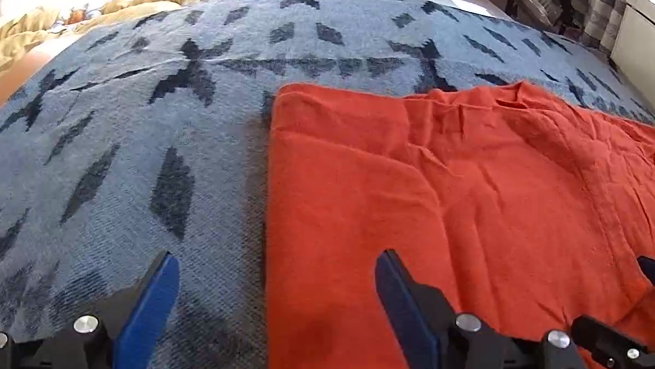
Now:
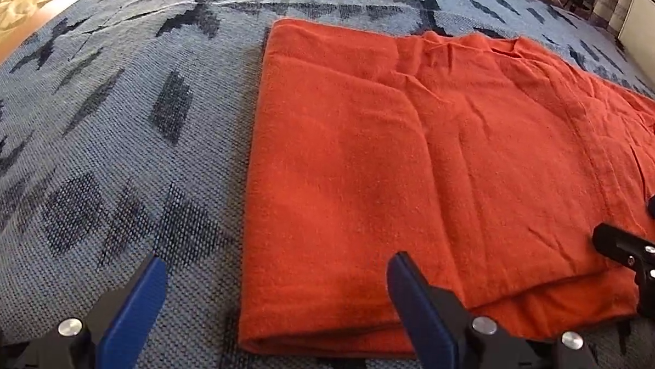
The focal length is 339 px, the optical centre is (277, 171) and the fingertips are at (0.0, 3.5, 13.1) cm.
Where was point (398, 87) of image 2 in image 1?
[412, 162]
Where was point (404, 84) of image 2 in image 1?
[417, 158]
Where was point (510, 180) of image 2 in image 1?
[523, 254]
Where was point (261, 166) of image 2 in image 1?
[278, 269]
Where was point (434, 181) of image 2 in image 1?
[453, 269]
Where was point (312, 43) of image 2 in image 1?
[319, 112]
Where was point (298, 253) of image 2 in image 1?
[322, 357]
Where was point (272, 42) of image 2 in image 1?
[277, 114]
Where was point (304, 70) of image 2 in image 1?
[314, 148]
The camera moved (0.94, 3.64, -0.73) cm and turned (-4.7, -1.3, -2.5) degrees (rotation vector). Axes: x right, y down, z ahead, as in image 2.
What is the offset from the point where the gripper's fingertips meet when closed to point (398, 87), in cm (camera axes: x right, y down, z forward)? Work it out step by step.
Same point in image 1: (412, 162)
Lens distortion: too large to triangulate
Depth by eye: about 20.3 cm
Right of the camera: about 7.7 cm
Down from the camera: about -5.3 cm
From the fingertips = (right, down, depth) - fingertips = (7.7, -5.3, 20.3) - (0.0, 3.5, 13.1) = (7.7, -8.8, 7.2) cm
Between the fingers? no
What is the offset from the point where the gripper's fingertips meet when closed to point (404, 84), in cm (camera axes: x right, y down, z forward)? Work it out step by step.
Same point in image 1: (417, 158)
Lens distortion: too large to triangulate
Depth by eye: about 20.4 cm
Right of the camera: about 8.2 cm
Down from the camera: about -5.6 cm
From the fingertips = (right, down, depth) - fingertips = (8.2, -5.6, 20.4) - (0.0, 3.5, 13.1) = (8.2, -9.1, 7.3) cm
Between the fingers? no
